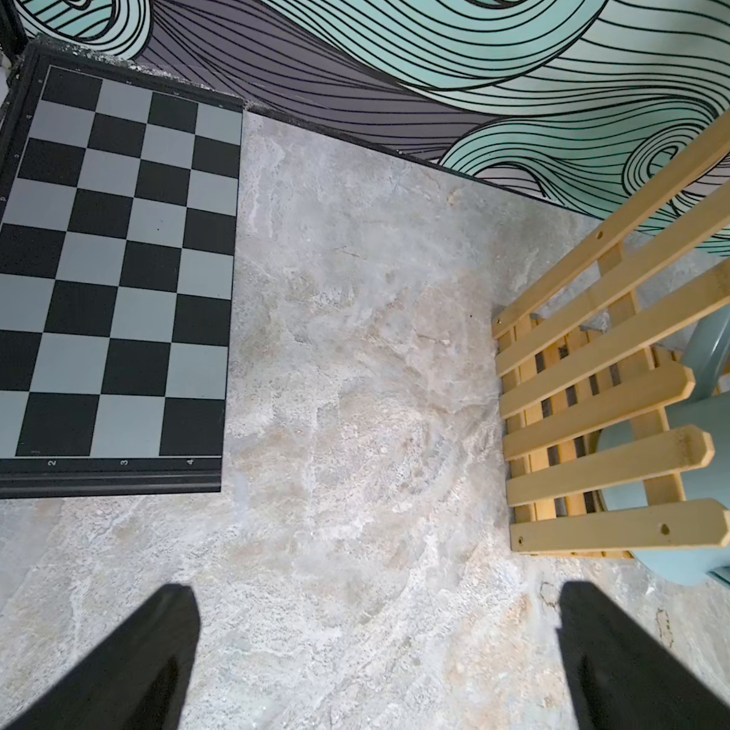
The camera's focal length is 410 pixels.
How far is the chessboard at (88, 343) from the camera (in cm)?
29.9
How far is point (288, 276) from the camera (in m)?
0.364
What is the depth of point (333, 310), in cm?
36.6
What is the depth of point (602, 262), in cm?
30.2
